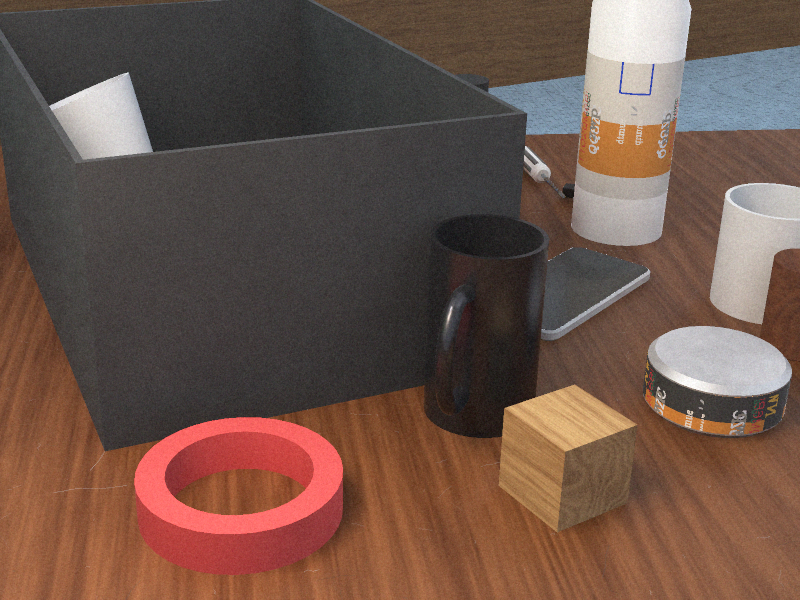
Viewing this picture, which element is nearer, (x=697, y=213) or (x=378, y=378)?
(x=378, y=378)

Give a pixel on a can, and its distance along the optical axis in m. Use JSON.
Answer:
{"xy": [716, 381], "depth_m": 0.666}

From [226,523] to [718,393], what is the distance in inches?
11.52

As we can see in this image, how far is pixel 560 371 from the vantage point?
2.444 ft

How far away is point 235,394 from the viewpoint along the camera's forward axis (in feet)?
2.193

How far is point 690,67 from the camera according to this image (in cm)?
492.7

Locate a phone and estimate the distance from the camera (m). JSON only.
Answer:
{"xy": [584, 288], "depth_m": 0.843}

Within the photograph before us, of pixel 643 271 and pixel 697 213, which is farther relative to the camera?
pixel 697 213

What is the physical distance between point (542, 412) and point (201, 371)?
7.66 inches

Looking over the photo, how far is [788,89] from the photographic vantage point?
15.206 ft

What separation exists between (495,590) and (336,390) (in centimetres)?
19.1

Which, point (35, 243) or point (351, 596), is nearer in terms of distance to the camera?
point (351, 596)

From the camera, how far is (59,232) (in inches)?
26.68

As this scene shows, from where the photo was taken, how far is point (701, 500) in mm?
619

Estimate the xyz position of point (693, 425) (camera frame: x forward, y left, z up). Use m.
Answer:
(0.674, -0.172, -0.074)

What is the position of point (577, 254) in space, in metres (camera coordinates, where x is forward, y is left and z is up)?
(0.900, -0.139, 0.036)

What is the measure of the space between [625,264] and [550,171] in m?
0.208

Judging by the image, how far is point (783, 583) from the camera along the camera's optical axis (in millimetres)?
558

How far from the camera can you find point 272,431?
626 millimetres
